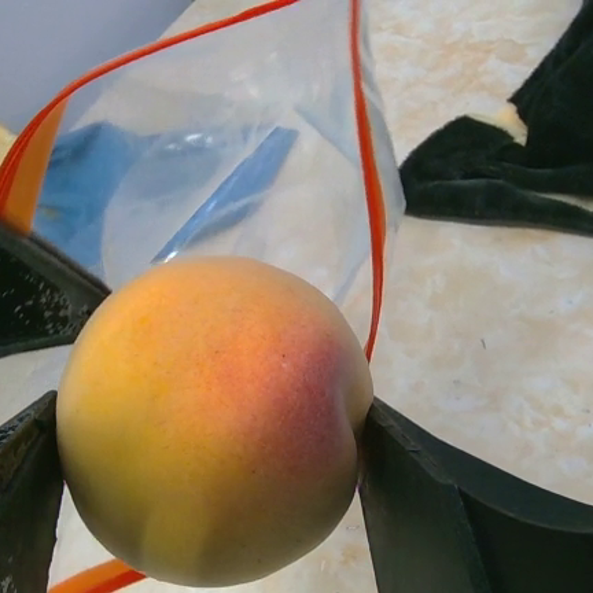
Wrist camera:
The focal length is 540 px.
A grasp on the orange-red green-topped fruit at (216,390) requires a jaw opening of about 6.5 cm.
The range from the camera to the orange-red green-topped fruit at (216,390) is 10.3 cm.
